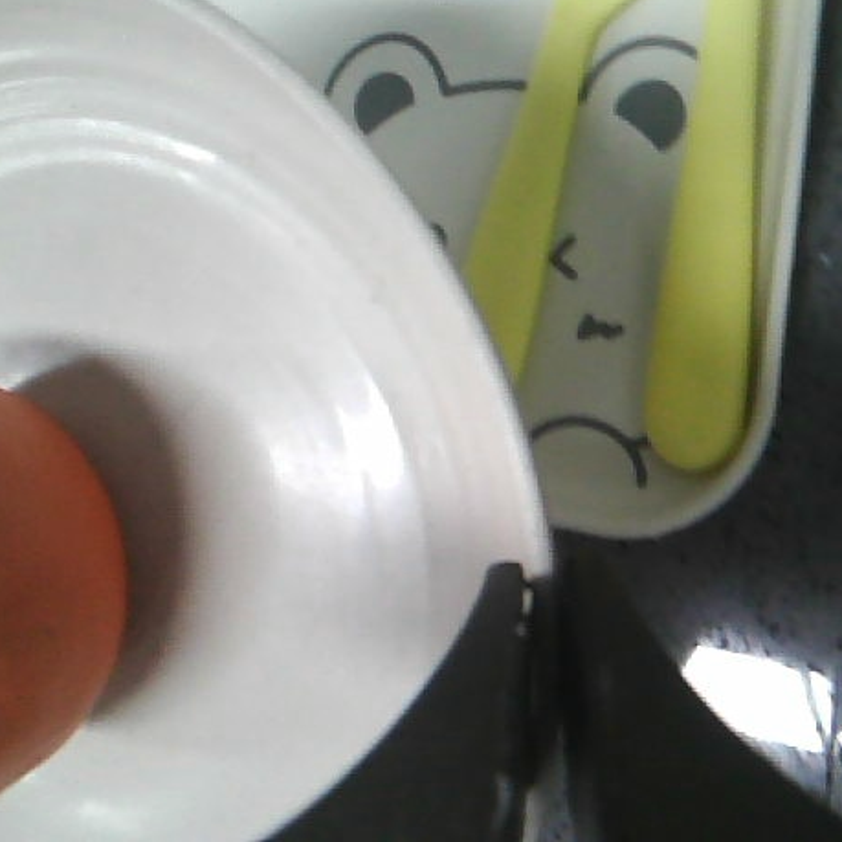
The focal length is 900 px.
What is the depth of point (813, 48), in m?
0.191
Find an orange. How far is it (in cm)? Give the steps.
Pixel: (41, 534)
Opposite edges: (44, 411), (44, 758)
Size in the image = 758 - 411 = 347 px
True size ~ 5.4 cm
Distance from the camera = focal length * true size / size in the image = 900 * 5.4 / 347 = 14.0 cm
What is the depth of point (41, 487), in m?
0.142
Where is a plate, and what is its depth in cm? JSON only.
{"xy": [200, 272], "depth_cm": 14.2}
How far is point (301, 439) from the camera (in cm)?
14.4
